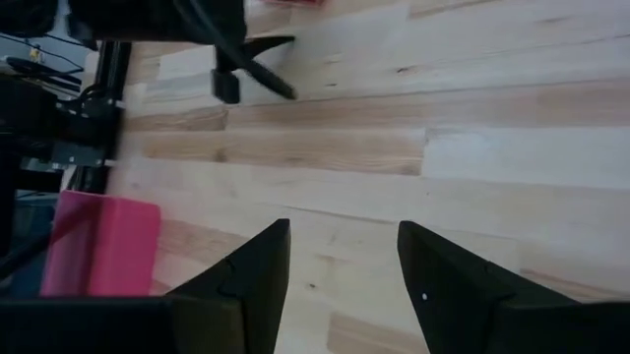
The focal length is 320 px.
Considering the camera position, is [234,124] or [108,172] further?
[108,172]

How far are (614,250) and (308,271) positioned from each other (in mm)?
246

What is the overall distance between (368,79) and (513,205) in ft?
0.58

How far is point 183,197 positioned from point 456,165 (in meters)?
0.36

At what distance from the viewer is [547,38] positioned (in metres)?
0.25

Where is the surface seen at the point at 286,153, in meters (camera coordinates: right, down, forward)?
(-0.034, -0.029, 0.371)

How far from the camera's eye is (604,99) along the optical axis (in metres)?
0.23

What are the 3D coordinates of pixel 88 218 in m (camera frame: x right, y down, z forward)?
(-0.388, 0.068, 0.542)

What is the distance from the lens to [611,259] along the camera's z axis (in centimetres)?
21.5

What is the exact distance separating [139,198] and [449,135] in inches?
18.60

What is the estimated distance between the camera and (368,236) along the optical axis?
12.07 inches

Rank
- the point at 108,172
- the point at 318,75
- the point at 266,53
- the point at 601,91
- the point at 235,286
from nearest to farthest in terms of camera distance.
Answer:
the point at 235,286 → the point at 601,91 → the point at 318,75 → the point at 266,53 → the point at 108,172

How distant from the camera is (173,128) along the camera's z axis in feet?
1.62

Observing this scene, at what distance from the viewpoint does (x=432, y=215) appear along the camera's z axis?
0.913 feet

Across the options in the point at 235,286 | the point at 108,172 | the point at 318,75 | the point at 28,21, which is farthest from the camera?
the point at 108,172

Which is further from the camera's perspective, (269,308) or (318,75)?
(318,75)

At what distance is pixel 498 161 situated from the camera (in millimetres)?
257

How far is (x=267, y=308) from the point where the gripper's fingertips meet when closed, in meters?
0.04

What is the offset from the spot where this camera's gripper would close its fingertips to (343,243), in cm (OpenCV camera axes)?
(1.6, 4.6, 21.0)

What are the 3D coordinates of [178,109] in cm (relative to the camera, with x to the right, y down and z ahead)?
(-21.2, -10.7, 49.2)

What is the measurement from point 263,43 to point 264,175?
0.15m

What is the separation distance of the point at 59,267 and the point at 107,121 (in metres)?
0.26

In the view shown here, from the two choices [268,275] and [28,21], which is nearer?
[268,275]

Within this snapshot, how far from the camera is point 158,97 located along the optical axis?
1.728 ft

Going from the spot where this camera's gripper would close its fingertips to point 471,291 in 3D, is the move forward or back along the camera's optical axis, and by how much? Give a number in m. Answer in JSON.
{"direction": "back", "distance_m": 0.044}

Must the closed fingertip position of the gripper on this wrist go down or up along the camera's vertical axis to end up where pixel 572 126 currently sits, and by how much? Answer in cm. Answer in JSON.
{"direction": "up", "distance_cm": 5.7}

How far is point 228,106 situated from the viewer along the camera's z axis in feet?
1.42
